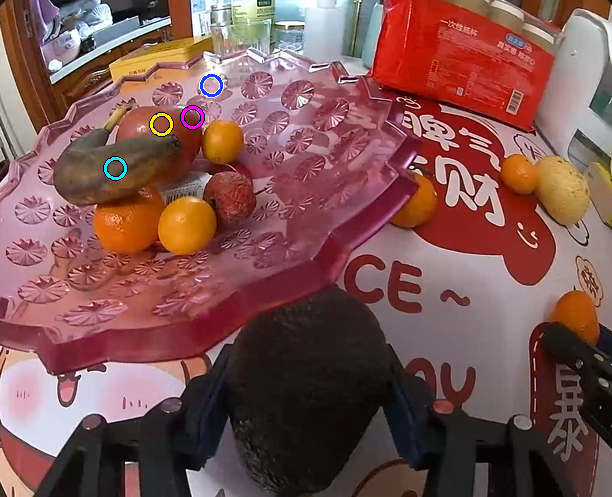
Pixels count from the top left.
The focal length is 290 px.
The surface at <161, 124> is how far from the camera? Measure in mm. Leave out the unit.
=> 158
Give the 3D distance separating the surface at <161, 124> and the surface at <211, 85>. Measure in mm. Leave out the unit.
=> 93
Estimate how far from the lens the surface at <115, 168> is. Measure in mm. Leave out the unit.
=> 111
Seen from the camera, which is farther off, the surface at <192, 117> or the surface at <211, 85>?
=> surface at <211, 85>
